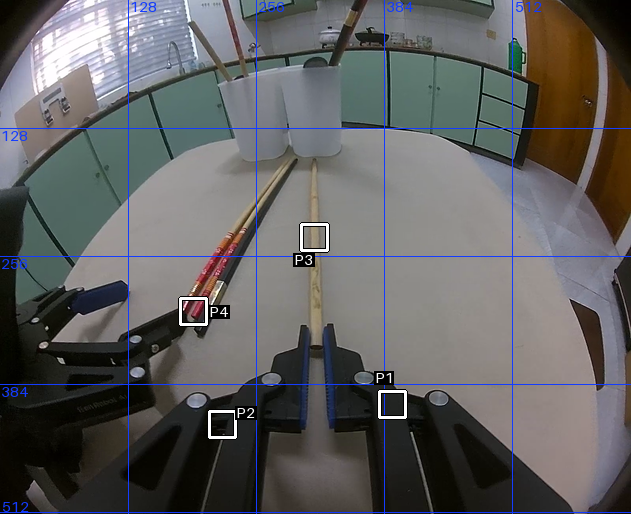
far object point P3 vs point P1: point P3
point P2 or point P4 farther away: point P4
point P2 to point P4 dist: 9.8 cm
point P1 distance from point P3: 13.3 cm
